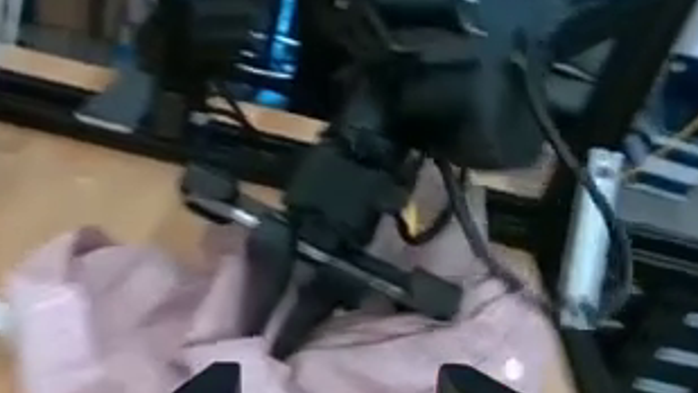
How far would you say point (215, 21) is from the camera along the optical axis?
0.605m

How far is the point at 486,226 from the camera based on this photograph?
725 millimetres

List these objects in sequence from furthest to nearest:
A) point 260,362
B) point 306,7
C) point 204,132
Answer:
point 306,7
point 204,132
point 260,362

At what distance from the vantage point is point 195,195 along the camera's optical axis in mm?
435

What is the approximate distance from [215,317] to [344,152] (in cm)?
11.9

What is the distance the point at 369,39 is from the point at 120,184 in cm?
29.7

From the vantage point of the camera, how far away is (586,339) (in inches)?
24.40

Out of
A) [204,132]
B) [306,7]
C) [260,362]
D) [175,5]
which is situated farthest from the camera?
[306,7]

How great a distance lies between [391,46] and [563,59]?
25.6 cm

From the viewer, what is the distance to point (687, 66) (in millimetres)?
2979

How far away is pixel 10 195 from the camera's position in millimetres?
569

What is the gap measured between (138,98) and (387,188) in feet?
1.361

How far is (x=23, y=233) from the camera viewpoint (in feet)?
1.742

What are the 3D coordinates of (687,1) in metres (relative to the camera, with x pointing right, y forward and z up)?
(0.248, 0.591, 0.142)

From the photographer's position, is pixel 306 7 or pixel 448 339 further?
pixel 306 7

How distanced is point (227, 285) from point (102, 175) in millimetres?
277

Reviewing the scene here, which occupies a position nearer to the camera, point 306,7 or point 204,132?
point 204,132

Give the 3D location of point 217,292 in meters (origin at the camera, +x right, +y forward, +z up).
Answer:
(-0.076, 0.412, -0.055)

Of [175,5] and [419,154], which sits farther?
[175,5]

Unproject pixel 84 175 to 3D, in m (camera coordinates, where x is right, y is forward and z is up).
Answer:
(-0.233, 0.625, 0.019)

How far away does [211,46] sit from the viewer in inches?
24.15

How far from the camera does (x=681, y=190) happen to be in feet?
10.212

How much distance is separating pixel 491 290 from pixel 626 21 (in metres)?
0.272
